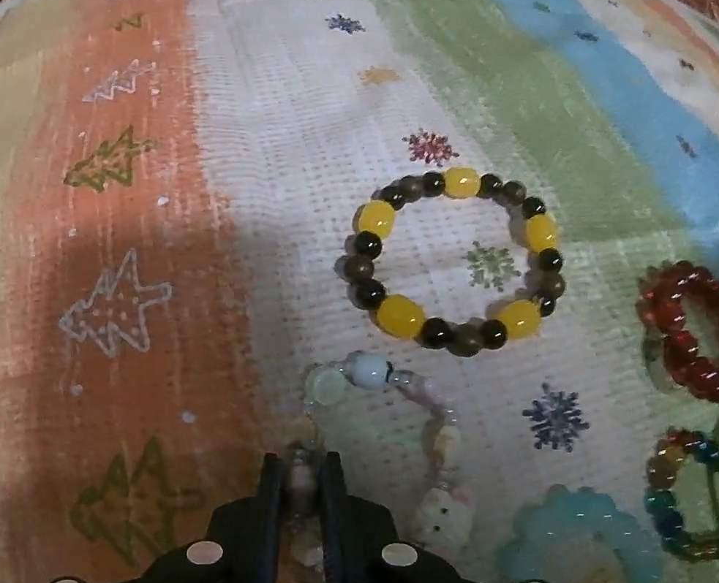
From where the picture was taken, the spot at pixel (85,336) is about 4.9 inches away.
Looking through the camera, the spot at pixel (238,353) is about 5.1 inches away.
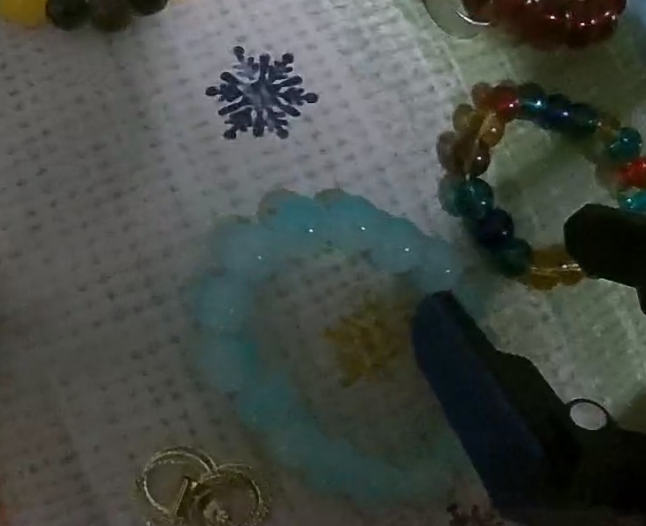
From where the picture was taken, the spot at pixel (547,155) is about 5.2 inches away.
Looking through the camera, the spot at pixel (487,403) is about 3.4 inches away.
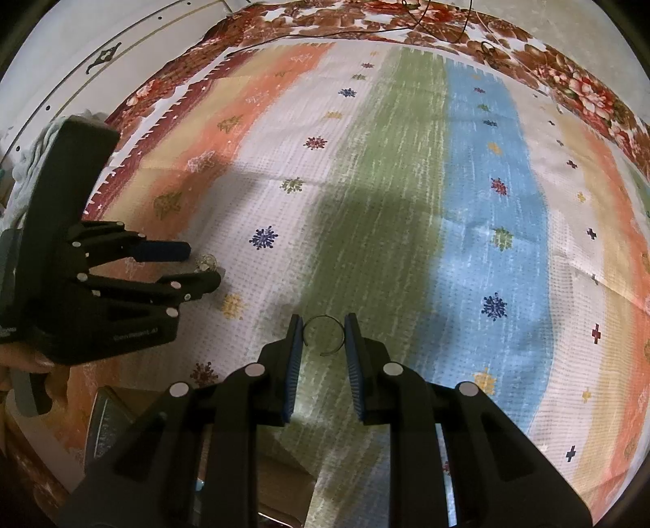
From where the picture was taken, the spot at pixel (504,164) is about 8.0 inches away.
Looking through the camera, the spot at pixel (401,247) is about 7.2 inches away.
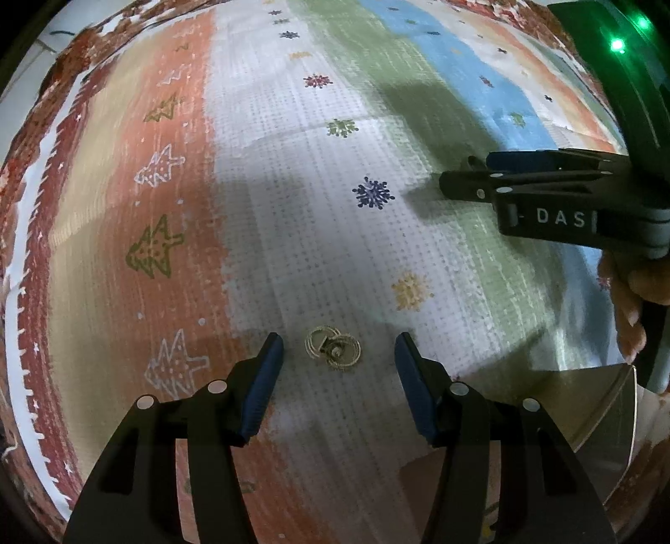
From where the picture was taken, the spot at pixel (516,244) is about 5.7 inches away.
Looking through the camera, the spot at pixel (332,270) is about 5.1 inches away.
